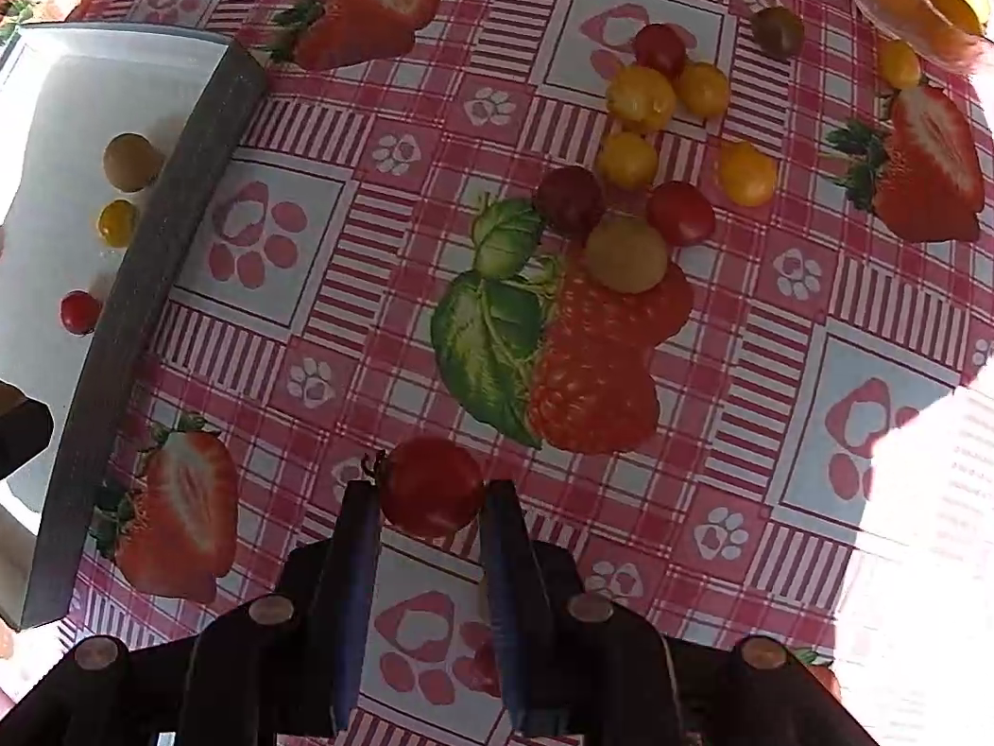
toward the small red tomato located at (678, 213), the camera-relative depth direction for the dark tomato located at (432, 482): farther
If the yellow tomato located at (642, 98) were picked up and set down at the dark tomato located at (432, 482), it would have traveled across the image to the left.
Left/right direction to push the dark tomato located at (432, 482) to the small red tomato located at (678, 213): right.
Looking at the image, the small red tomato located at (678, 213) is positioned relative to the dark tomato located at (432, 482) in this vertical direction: up.
